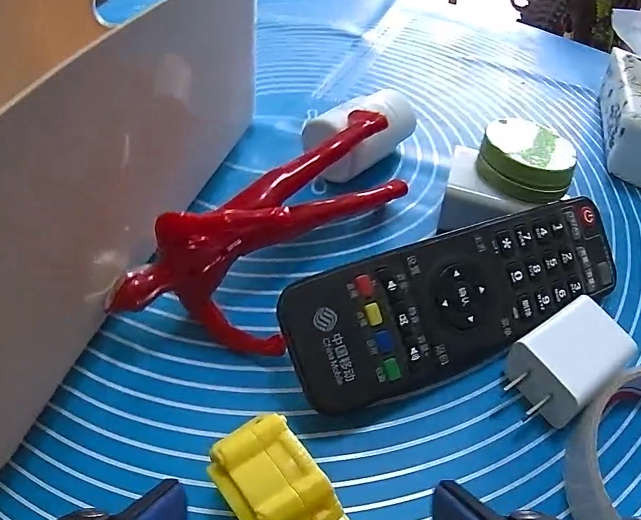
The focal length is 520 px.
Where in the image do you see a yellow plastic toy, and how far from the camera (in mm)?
[273, 473], 127 mm

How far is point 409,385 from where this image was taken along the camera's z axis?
180 mm

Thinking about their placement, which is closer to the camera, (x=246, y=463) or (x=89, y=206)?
(x=246, y=463)

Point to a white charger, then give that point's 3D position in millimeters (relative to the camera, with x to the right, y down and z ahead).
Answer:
(571, 360), at (93, 34, 176)

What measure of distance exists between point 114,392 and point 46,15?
28.1 cm

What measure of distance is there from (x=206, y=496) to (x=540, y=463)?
0.122 m

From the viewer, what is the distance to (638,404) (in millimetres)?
187

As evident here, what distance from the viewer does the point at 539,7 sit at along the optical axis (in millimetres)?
546

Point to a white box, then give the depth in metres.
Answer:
(467, 198), 0.235 metres

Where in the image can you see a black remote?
(449, 298)

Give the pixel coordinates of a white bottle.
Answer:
[391,116]

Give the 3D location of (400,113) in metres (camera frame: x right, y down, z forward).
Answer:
(0.043, -0.081, 0.277)

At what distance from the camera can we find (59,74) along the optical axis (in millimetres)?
133

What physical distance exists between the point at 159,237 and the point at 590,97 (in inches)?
14.40

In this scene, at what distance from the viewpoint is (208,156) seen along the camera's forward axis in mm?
258

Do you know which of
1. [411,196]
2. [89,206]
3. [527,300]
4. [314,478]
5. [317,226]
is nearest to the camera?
[314,478]

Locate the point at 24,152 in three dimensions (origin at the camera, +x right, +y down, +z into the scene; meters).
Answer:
(-0.083, -0.035, 0.131)

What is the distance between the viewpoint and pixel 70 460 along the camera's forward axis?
16.8cm

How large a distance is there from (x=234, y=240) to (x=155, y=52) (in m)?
0.081

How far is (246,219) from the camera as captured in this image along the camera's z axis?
0.652 ft

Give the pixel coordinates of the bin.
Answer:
(5, 214)

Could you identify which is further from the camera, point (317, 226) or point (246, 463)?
point (317, 226)

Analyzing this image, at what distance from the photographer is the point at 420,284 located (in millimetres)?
188
